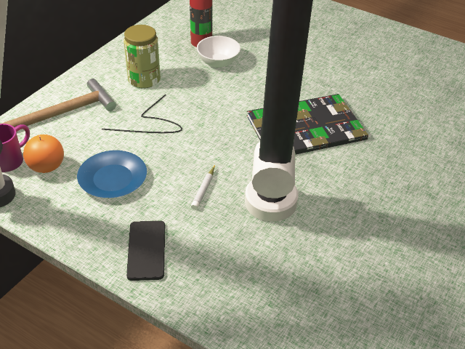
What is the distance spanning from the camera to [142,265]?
1243mm

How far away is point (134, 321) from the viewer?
2.159m

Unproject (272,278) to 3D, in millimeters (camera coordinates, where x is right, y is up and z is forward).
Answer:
(75, -193, 1237)

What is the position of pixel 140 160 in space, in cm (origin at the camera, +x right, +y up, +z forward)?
(-20.0, 3.1, 144.0)

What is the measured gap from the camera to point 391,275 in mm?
1247

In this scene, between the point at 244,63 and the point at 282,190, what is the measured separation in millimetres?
564

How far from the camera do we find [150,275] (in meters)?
1.225

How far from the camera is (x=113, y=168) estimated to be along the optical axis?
143.8cm

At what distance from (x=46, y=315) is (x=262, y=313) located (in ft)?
3.968

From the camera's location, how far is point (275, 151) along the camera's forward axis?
123.6 cm

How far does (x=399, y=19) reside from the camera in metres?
3.566

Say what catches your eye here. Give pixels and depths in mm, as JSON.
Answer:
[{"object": "bowl", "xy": [218, 51], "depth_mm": 1767}]

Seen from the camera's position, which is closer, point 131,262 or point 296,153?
point 131,262

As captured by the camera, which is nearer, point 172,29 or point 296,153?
point 296,153

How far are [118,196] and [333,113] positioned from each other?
0.554 meters

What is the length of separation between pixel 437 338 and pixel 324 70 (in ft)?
2.650

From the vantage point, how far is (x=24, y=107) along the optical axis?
1592 mm

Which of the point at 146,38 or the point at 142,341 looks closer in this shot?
the point at 146,38
